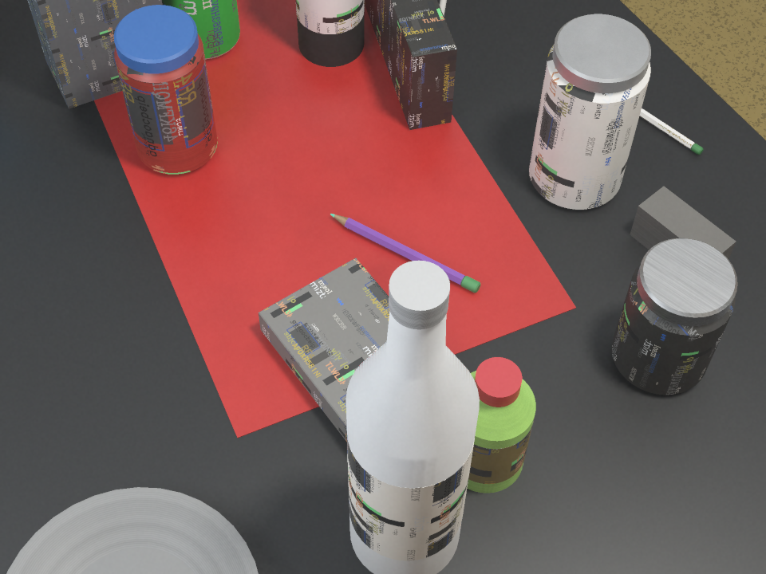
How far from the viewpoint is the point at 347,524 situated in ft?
2.78

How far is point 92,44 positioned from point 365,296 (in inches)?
12.86

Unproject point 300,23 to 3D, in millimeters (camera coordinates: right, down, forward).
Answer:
(-73, -232, 1073)

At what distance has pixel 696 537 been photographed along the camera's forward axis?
2.774 ft

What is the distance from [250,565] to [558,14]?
605mm

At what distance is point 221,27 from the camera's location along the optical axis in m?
1.07

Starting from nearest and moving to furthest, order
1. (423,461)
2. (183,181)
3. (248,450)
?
(423,461) → (248,450) → (183,181)

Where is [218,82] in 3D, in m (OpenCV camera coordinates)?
(-0.147, -0.182, 1.085)

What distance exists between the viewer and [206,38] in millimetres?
1075

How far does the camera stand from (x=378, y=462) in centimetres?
68.6

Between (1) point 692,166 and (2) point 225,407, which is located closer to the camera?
(2) point 225,407

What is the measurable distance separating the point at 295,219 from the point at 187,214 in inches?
3.49

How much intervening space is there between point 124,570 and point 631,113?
49.4 centimetres

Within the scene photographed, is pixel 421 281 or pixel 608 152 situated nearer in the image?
pixel 421 281

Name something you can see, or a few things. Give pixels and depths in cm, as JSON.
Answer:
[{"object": "pencil", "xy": [406, 251], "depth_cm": 97.0}]

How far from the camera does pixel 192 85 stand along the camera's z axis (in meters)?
0.95

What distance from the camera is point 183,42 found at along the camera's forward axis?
92.4 centimetres

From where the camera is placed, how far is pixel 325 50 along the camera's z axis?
3.545 feet
